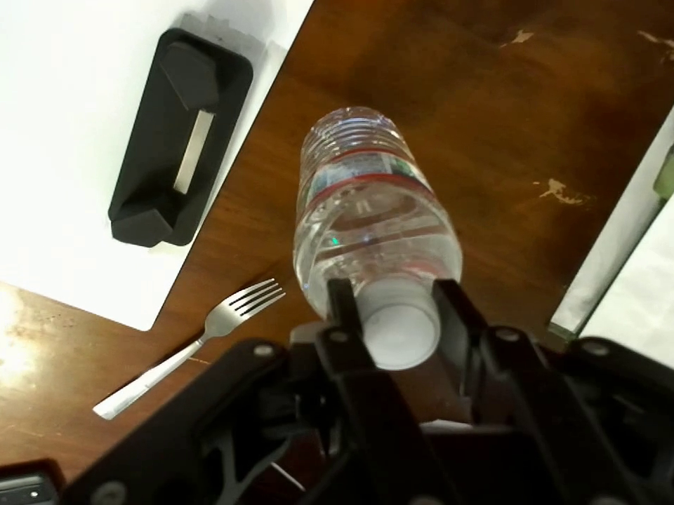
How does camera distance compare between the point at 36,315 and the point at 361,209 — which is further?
the point at 36,315

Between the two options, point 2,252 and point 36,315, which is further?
point 36,315

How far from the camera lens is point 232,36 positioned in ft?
1.06

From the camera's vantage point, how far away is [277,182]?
374 millimetres

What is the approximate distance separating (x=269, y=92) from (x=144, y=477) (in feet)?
0.99

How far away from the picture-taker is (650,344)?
432 millimetres

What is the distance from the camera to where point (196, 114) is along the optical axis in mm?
326

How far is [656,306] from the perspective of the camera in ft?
1.36

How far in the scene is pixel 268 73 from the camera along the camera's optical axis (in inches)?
13.26

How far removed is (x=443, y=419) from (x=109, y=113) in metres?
0.40

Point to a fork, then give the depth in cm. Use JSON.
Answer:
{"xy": [225, 319], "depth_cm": 41.4}

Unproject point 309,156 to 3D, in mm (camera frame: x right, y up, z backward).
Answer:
(-14, 49, -262)

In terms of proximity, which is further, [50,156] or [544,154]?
[544,154]

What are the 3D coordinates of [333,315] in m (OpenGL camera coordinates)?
(-0.001, -0.018, -0.145)

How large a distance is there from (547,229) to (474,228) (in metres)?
0.06

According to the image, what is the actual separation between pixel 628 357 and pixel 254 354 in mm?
85

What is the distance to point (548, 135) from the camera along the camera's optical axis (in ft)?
1.31

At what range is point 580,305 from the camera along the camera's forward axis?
46.3 centimetres
